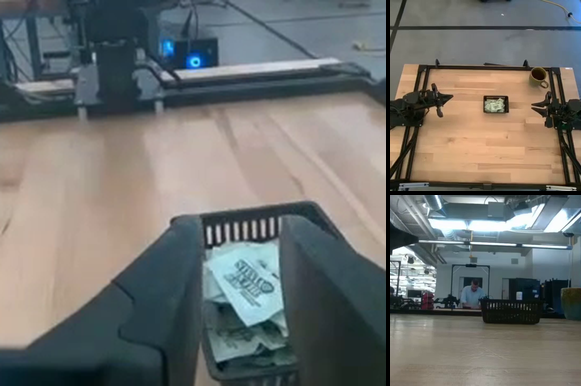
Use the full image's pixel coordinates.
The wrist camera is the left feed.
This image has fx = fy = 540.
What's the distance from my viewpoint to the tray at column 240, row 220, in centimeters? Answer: 40.2 centimeters
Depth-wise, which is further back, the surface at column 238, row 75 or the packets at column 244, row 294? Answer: the surface at column 238, row 75
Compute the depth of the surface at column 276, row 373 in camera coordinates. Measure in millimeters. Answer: 271 millimeters
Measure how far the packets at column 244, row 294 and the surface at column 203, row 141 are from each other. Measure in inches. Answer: 13.8 inches
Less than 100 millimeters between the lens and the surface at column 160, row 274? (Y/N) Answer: Y
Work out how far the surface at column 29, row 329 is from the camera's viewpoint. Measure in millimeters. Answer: 376 millimeters
